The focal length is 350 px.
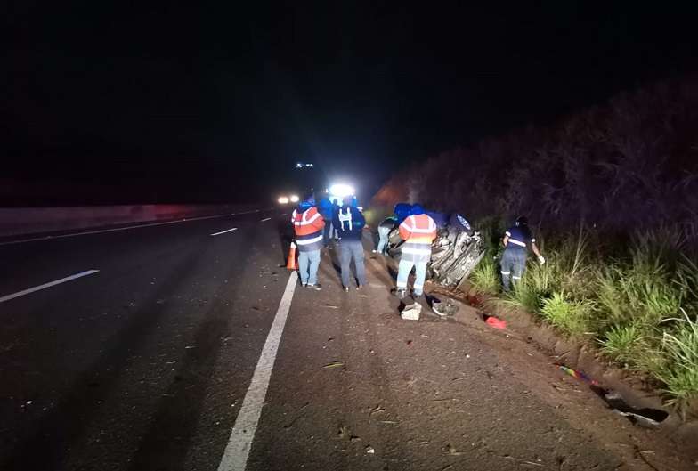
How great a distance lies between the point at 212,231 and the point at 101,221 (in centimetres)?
652

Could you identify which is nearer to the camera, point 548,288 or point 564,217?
point 548,288

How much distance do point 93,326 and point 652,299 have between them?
6911 mm

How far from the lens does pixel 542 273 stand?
18.0ft

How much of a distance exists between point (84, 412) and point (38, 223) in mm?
15086

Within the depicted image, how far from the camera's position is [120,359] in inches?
147

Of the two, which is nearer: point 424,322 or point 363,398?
point 363,398

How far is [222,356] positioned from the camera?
12.6 ft

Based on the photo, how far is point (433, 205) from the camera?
857 inches

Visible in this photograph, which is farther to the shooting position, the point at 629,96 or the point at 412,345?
the point at 629,96

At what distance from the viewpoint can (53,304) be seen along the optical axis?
17.2 ft

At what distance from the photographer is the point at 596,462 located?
2.55 meters

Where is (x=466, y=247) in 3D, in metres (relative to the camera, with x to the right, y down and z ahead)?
(2.32, 0.23, 6.86)

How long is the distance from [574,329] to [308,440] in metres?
3.61

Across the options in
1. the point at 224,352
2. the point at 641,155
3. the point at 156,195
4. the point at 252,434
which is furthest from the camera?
the point at 156,195

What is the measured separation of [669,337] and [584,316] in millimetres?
1025

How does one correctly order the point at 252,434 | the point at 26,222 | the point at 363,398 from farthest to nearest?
the point at 26,222 → the point at 363,398 → the point at 252,434

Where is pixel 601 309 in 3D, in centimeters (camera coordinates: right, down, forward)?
(322, 94, 443)

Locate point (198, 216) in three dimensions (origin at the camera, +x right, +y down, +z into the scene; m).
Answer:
(-11.03, -1.37, 25.52)

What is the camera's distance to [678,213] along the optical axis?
7.87 m

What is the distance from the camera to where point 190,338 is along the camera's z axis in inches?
168

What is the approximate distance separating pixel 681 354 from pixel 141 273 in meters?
8.40

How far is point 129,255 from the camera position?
9039 millimetres
